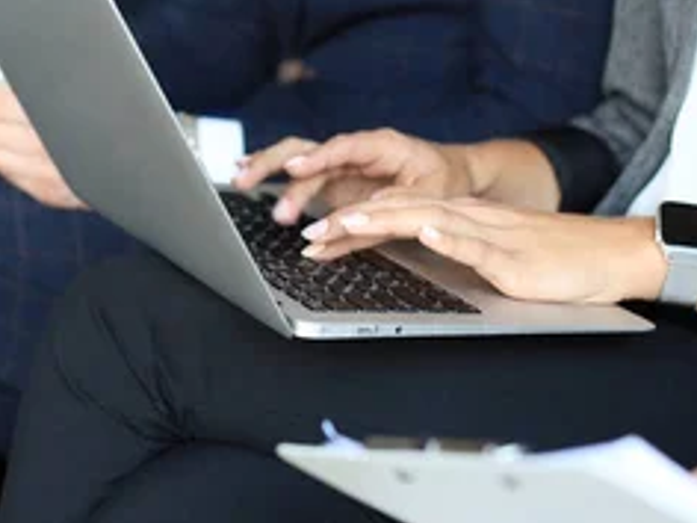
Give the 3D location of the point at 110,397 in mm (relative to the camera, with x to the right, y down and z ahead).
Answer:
(-162, 93, 1414)

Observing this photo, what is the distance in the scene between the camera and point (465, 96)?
187cm

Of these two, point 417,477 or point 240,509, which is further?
point 240,509

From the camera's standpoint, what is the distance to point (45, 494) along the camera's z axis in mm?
1410

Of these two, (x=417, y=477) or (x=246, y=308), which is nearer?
(x=417, y=477)

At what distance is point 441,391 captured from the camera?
137 cm

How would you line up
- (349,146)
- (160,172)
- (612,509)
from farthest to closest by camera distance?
(349,146) > (160,172) > (612,509)

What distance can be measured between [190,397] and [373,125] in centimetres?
58

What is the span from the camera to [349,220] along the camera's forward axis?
137 centimetres

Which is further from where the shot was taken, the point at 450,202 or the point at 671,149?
the point at 671,149

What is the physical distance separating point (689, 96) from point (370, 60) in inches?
16.1

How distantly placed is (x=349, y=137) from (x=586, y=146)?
220 mm

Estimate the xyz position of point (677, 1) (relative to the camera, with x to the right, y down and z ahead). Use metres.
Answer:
(0.26, -0.20, 1.65)

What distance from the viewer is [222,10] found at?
2.11 metres

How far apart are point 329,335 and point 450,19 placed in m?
0.70

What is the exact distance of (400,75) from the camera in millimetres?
1944

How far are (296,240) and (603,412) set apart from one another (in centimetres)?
27

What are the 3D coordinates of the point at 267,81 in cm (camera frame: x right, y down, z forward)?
(-8, -19, 217)

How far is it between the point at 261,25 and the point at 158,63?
0.37ft

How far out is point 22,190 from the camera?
1.74m

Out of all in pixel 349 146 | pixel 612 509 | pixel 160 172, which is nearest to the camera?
pixel 612 509

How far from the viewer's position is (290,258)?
146cm

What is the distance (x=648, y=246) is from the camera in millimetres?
1408
